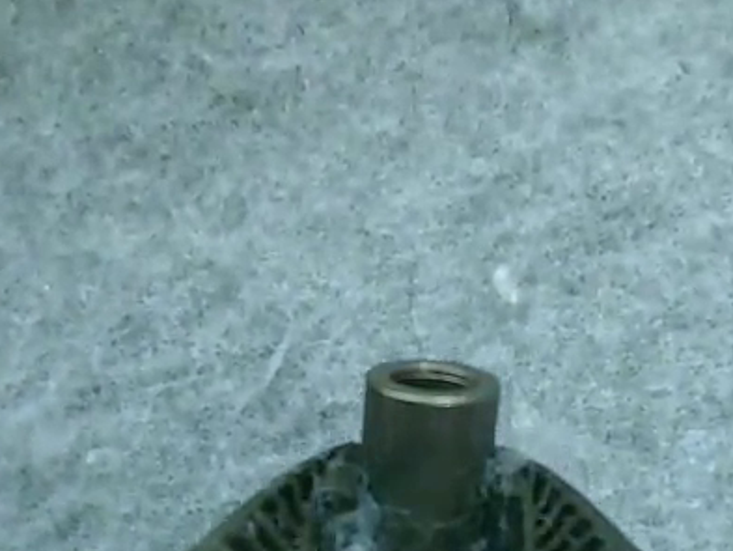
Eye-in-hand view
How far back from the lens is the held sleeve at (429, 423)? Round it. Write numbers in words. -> four inches
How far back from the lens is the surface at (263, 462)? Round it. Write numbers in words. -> seven inches
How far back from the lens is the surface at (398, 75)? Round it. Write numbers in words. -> eight inches
